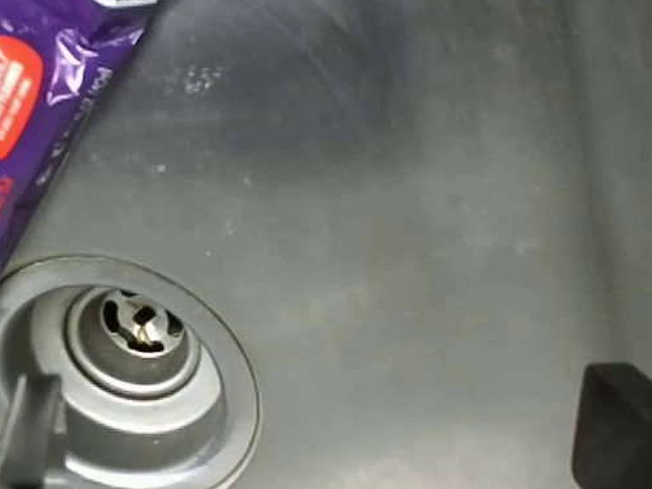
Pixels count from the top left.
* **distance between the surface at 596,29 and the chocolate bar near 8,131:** 159 mm
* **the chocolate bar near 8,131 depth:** 269 mm
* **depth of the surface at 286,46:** 270 mm
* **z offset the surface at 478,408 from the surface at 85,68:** 59 mm
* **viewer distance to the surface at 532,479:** 333 mm
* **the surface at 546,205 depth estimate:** 287 mm
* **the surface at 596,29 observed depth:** 261 mm
